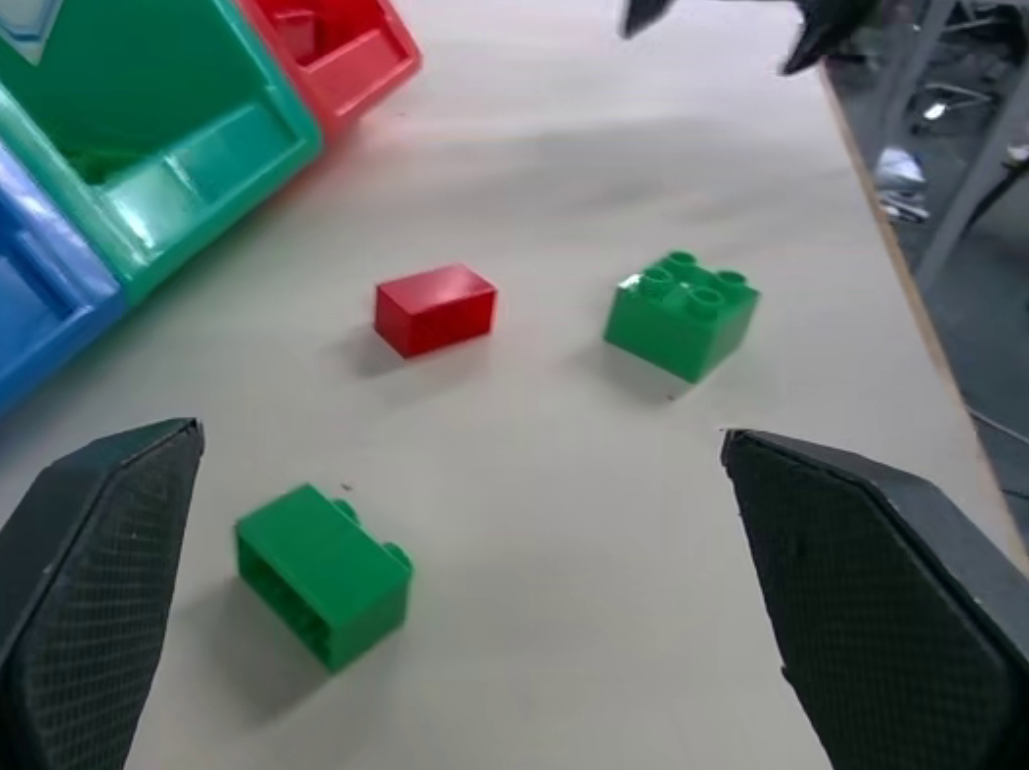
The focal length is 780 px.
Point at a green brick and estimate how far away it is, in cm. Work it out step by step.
Pixel: (336, 584)
Endpoints: (266, 506), (387, 634)
Span in pixels = sqrt((387 - 266)^2 + (634 - 506)^2) = 176 px
True span: about 3.4 cm
Distance from the camera = focal length * true span / span in pixels = 780 * 3.4 / 176 = 15.1 cm
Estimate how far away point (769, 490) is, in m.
0.091
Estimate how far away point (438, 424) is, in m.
0.201
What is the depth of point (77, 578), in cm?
6.4
